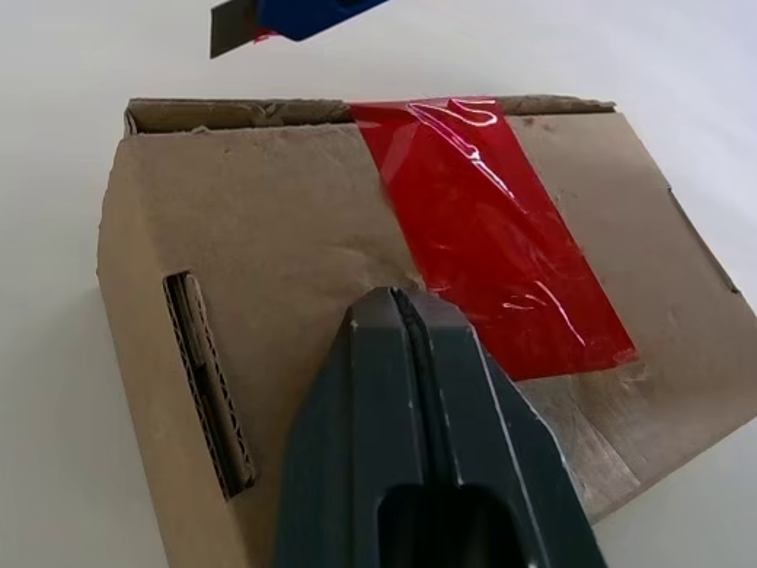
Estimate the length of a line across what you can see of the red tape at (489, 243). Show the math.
Real span ≈ 6.8 cm
Endpoints: (410, 103), (563, 373)
Span in pixels = sqrt((563 - 410)^2 + (373 - 103)^2) = 310 px
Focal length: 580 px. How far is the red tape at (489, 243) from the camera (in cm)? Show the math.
Depth = focal length * real span / span in pixels = 580 * 6.8 / 310 = 12.7 cm
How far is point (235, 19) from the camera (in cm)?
9.0
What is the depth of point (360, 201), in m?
0.114
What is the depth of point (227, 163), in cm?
10.5
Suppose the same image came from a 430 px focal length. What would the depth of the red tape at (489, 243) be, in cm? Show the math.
Depth = focal length * real span / span in pixels = 430 * 6.8 / 310 = 9.4 cm
